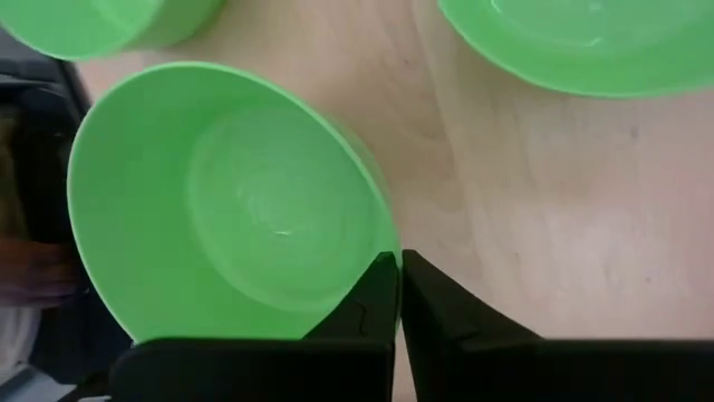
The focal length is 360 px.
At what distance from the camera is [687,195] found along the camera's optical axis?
0.441 ft

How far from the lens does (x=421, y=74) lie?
0.152 metres

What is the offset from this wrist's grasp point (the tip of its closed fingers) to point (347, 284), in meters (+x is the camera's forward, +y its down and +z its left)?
(0.040, 0.015, 0.015)

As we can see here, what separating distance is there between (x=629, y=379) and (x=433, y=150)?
0.131m

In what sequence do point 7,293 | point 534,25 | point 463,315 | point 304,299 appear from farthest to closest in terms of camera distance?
1. point 7,293
2. point 304,299
3. point 534,25
4. point 463,315

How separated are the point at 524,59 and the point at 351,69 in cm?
7.2

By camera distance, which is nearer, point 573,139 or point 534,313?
point 573,139

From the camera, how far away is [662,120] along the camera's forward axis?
0.429 ft

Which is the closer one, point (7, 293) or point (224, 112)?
point (224, 112)

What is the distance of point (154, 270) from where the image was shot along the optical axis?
14.9cm

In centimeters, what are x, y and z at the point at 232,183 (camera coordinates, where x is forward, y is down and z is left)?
(15.6, -0.8, 5.4)

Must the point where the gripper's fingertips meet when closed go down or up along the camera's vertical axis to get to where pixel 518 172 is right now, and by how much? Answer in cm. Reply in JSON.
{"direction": "up", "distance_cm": 3.1}

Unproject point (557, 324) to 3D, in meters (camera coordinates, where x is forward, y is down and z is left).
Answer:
(0.162, 0.055, -0.090)

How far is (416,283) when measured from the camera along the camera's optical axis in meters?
0.081

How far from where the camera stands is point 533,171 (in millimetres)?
148

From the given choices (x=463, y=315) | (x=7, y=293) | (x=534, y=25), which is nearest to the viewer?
(x=463, y=315)

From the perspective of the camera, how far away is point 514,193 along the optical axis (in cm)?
15.3

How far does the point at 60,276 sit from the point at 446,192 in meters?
0.512

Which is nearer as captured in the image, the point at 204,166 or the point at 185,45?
the point at 204,166

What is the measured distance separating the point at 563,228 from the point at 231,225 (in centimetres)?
14.3

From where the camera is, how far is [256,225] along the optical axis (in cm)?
15.9

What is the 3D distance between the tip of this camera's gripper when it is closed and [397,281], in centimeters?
2.7

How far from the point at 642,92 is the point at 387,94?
9.0 cm

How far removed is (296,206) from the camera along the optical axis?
0.151 meters

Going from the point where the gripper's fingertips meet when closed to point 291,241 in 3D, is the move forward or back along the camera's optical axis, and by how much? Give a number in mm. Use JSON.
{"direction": "forward", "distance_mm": 47}

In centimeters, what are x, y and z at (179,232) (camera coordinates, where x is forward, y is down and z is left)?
(15.8, 1.3, 7.9)

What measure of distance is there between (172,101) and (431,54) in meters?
0.101
